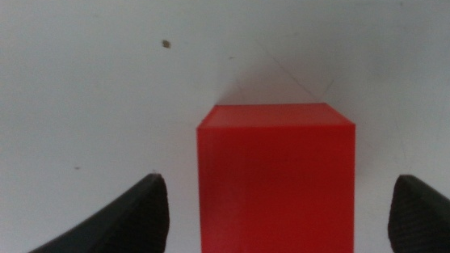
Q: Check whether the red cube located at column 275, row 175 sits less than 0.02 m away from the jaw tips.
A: yep
